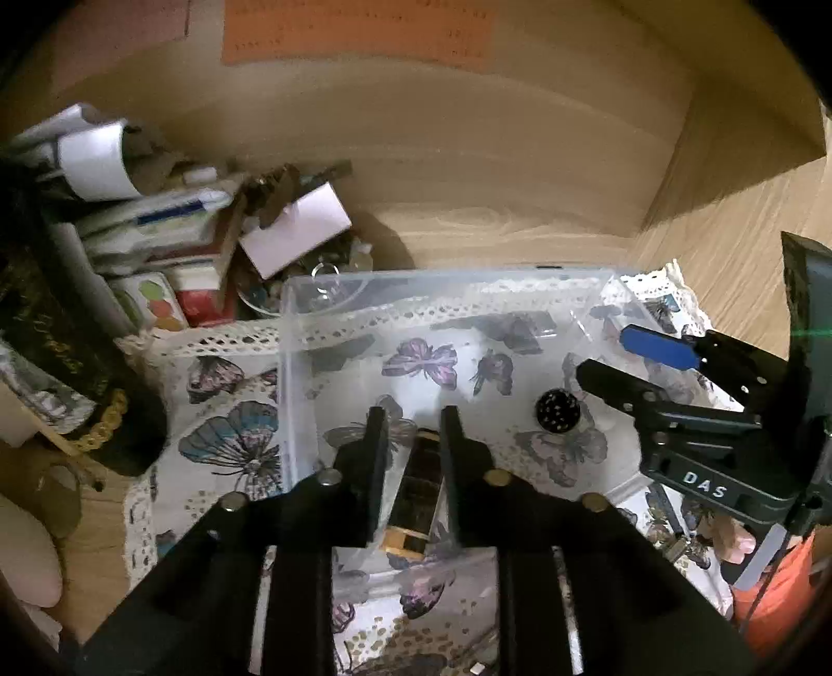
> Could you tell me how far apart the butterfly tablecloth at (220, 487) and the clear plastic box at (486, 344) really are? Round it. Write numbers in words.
Twenty-two centimetres
